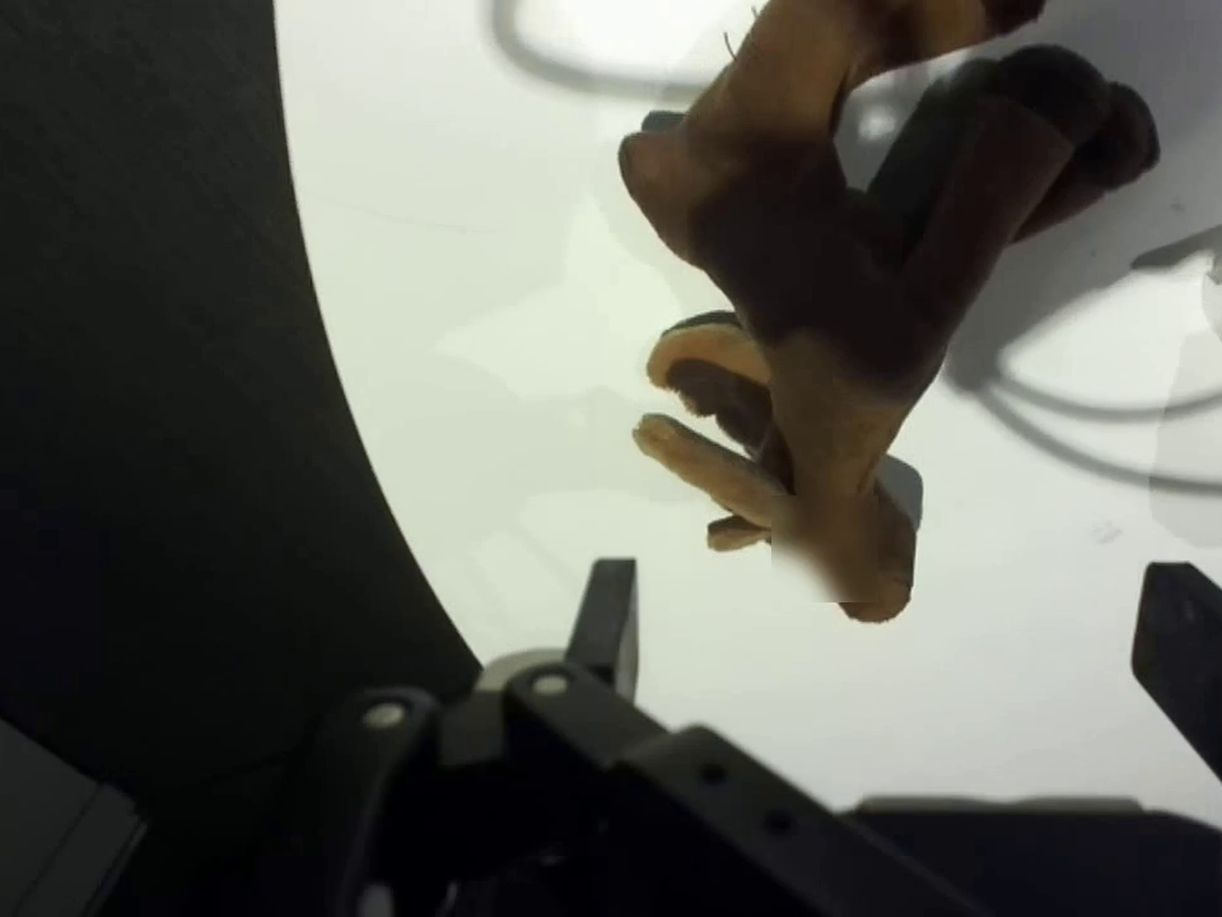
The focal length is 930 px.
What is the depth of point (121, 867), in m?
2.043
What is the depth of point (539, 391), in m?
0.355
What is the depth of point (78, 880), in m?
1.955
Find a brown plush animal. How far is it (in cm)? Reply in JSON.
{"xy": [848, 269], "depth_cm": 25.9}
